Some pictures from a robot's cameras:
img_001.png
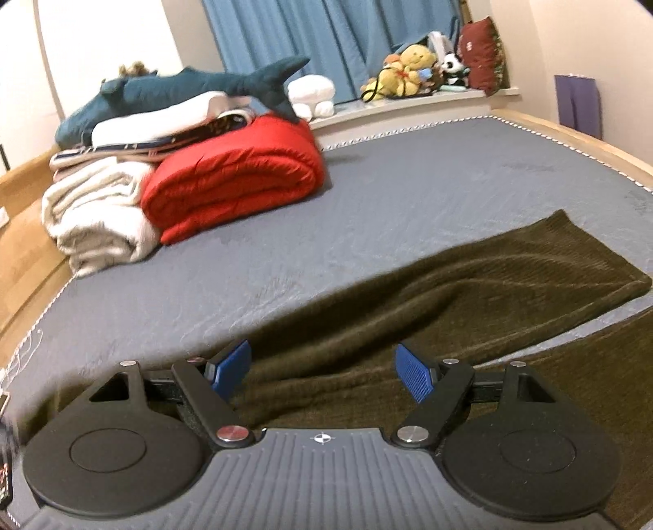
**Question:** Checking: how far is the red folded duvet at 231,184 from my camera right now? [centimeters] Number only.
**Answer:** 82.4

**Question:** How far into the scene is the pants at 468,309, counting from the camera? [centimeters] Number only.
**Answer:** 34.4

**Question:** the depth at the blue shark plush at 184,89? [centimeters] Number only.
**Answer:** 83.8

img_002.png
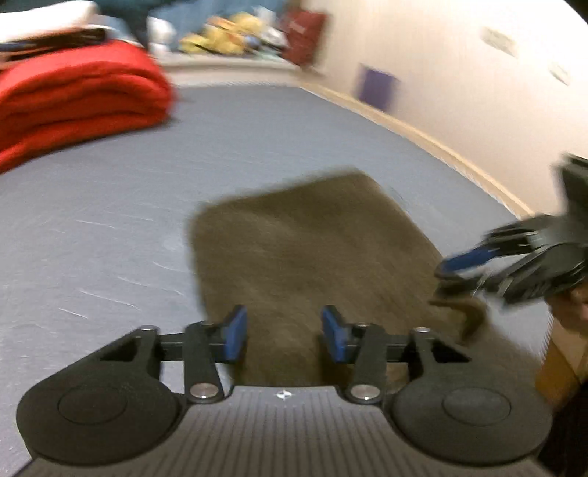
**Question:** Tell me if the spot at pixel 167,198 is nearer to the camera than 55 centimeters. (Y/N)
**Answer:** Y

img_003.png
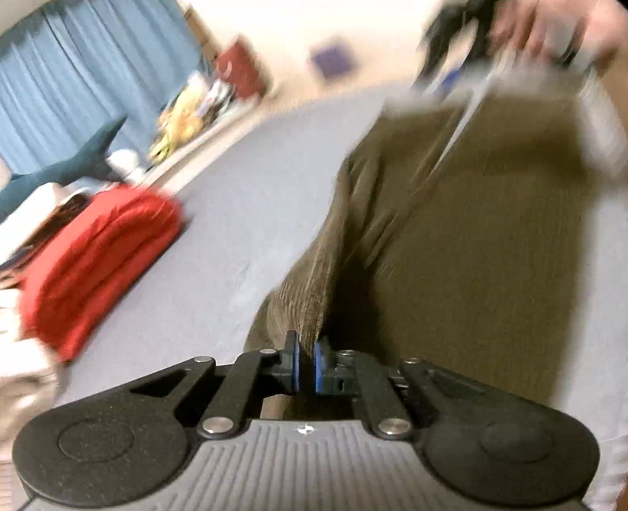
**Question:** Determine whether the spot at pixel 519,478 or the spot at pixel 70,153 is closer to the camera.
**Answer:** spot at pixel 519,478

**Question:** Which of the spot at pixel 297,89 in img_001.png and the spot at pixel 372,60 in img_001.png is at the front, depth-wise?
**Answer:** spot at pixel 297,89 in img_001.png

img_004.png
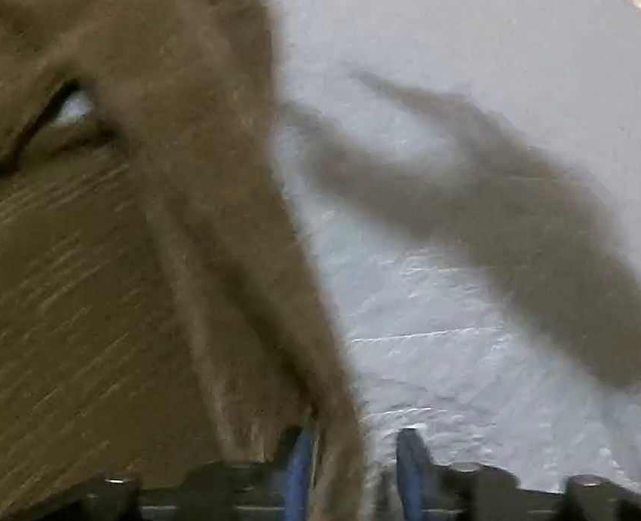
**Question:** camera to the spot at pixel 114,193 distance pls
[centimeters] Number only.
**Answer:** 22.0

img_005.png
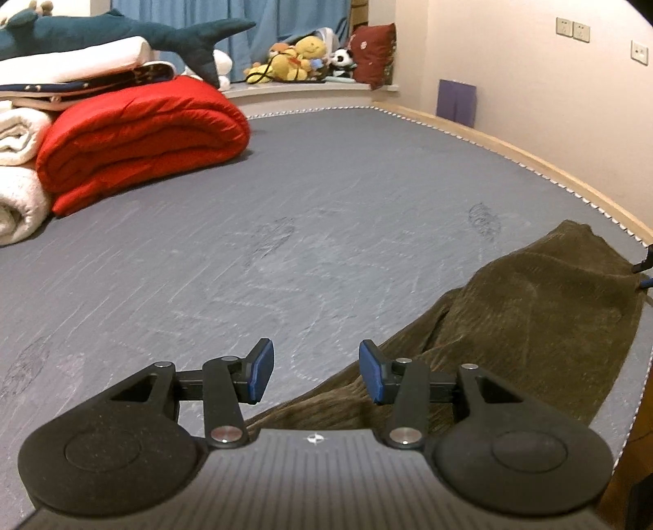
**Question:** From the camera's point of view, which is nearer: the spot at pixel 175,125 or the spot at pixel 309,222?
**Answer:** spot at pixel 309,222

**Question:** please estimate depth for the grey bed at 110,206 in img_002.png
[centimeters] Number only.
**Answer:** 37.9

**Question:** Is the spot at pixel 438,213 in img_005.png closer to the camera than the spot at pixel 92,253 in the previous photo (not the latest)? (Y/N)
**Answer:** N

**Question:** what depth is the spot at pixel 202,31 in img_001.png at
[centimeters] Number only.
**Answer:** 121.4

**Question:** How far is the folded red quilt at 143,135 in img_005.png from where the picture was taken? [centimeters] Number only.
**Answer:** 55.3

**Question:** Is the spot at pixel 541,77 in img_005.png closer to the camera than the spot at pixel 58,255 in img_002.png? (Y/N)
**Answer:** N

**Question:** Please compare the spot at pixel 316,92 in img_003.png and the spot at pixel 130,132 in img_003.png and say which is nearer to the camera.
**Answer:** spot at pixel 316,92 in img_003.png

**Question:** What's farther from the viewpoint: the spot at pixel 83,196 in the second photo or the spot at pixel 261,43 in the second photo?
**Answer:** spot at pixel 261,43 in the second photo

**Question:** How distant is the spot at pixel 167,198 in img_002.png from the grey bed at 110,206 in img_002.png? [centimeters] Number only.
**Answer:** 10.0

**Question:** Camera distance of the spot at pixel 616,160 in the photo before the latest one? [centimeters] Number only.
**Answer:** 37.9

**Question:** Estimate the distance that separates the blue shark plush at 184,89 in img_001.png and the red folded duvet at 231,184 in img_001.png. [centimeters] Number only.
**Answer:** 44.6

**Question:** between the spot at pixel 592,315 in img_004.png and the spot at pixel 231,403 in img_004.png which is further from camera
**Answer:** spot at pixel 592,315 in img_004.png

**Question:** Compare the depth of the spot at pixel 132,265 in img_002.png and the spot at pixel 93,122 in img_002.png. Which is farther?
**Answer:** spot at pixel 93,122 in img_002.png

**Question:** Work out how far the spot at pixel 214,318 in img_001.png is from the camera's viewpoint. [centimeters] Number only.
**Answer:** 53.2

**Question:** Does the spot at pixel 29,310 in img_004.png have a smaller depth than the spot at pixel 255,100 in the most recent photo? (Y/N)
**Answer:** Y

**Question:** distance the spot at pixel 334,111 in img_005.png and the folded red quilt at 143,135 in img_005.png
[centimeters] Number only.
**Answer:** 101.6

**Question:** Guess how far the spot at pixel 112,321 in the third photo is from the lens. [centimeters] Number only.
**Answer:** 61.8

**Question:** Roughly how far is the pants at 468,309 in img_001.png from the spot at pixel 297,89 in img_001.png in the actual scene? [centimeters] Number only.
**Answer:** 126.4

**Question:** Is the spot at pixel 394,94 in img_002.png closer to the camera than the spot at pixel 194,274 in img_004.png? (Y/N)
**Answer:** N

